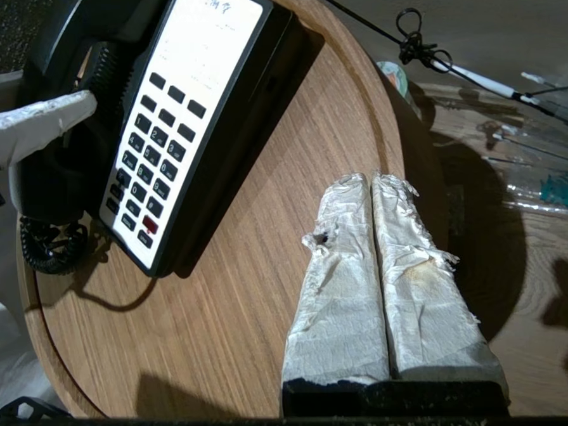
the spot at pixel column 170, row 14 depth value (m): 0.28
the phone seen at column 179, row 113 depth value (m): 0.29
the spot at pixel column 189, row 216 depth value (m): 0.30
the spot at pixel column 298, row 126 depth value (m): 0.28
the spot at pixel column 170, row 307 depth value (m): 0.35
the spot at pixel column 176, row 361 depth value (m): 0.34
